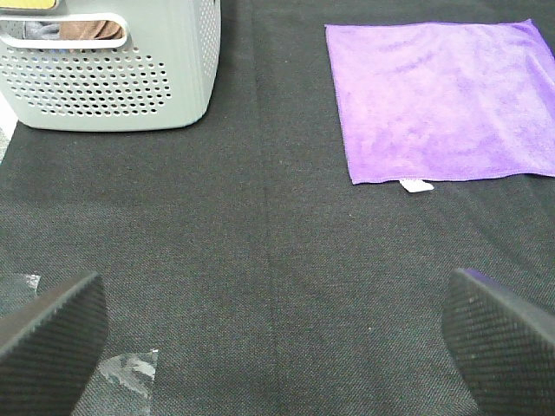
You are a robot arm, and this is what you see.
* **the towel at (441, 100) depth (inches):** 18.3
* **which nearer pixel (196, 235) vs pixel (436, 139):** pixel (196, 235)
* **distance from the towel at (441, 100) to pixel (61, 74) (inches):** 14.8
